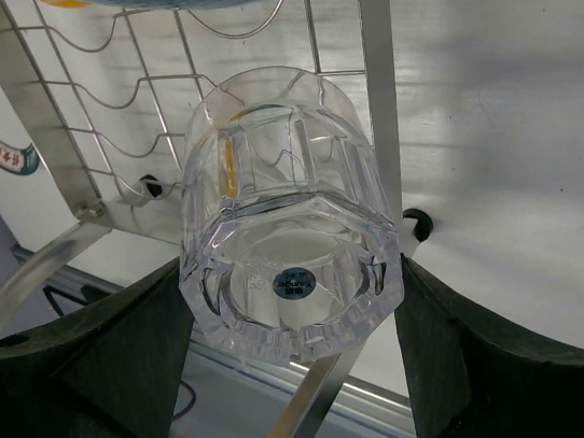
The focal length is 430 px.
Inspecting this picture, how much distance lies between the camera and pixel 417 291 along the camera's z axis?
10.7 cm

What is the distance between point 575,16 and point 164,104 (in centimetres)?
28.0

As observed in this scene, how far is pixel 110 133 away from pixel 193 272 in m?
0.34

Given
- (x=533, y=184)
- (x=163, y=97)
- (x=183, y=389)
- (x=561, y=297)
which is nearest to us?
(x=533, y=184)

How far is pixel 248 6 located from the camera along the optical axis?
253 mm

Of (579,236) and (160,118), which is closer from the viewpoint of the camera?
(579,236)

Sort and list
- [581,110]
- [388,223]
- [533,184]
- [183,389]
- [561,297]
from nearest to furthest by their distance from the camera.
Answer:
[388,223] < [581,110] < [533,184] < [561,297] < [183,389]

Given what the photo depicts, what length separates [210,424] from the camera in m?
0.75

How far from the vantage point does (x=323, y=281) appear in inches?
4.72

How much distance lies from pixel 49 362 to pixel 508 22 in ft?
0.71

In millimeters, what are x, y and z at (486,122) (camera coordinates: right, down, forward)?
(104, -52, 221)

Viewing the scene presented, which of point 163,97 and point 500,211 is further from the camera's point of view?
point 163,97

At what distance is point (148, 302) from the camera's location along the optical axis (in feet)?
0.33

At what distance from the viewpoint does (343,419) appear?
1.596 feet

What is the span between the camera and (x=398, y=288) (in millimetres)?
120

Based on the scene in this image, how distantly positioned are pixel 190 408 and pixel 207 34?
2.217 ft

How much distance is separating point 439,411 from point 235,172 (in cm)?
7.8

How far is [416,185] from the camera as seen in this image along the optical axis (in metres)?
0.27

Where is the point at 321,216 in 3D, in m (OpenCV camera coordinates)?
(0.008, -0.001, 0.111)

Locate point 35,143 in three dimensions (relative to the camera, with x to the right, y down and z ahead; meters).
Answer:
(-0.207, -0.061, 0.347)

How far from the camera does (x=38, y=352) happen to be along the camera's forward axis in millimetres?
67

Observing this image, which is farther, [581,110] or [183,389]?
[183,389]

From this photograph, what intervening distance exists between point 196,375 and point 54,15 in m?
0.51
